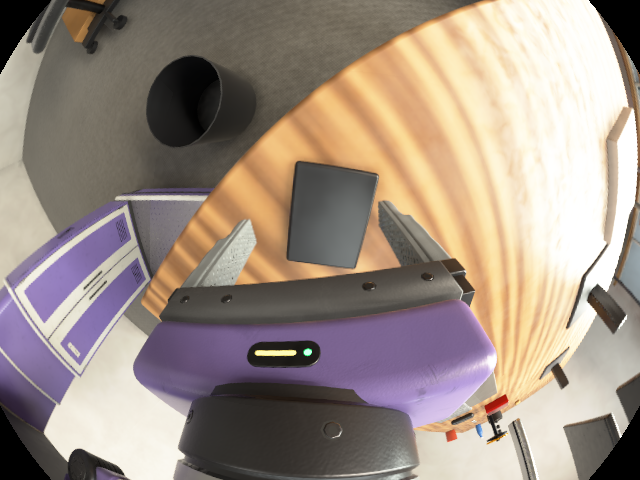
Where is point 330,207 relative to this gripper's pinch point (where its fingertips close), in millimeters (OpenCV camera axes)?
(15, -16, 22)

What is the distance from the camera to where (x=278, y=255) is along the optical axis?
24.4cm

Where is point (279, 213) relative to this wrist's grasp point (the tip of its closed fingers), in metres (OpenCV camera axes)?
(-0.037, -0.012, 0.034)

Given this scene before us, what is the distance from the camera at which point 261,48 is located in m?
0.653

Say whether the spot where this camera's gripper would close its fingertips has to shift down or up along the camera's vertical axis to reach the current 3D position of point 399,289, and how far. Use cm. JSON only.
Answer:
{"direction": "down", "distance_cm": 3.1}

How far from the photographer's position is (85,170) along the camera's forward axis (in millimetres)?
865

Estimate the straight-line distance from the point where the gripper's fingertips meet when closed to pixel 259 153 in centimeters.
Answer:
8.6

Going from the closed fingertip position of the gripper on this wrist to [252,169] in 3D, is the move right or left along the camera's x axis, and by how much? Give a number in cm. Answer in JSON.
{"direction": "left", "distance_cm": 6.1}

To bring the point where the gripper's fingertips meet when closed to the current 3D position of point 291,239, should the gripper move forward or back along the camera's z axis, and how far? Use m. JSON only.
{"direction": "forward", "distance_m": 0.039}

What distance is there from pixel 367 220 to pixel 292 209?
0.075 meters

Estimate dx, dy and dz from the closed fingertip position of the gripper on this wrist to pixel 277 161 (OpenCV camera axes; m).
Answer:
(-0.035, -0.059, 0.009)

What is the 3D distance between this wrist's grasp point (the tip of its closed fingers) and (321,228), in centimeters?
3.3

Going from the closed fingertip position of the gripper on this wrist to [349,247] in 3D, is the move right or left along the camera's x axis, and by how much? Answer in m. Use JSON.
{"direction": "right", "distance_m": 0.036}

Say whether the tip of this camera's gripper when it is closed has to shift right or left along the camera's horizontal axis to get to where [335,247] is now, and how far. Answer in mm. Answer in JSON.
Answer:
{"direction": "right", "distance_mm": 21}

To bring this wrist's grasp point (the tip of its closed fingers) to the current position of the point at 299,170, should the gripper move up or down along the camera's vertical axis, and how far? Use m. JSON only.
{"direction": "up", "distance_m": 0.048}

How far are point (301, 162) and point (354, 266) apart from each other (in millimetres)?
125

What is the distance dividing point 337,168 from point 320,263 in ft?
0.341

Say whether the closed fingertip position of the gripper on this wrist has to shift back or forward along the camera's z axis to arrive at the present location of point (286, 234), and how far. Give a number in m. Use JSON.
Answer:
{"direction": "forward", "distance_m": 0.046}

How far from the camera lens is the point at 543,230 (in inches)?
8.42

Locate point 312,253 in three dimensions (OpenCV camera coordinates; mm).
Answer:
(-8, 14, 232)
